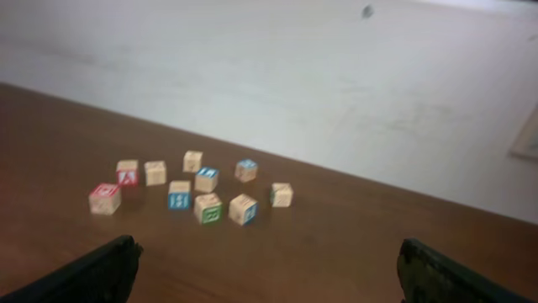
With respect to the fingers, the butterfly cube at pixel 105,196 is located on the left.
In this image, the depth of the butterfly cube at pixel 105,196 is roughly 15.0 inches.
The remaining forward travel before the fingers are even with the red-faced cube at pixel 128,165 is 13.1 inches.
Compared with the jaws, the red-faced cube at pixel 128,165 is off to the left.
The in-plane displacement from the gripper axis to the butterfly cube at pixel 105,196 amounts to 9.0 inches left and 5.7 inches down.
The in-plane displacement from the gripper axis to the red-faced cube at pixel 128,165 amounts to 9.3 inches left and 5.6 inches down.
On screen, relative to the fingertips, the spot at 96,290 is lower.
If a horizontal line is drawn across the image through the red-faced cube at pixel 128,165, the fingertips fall below it.
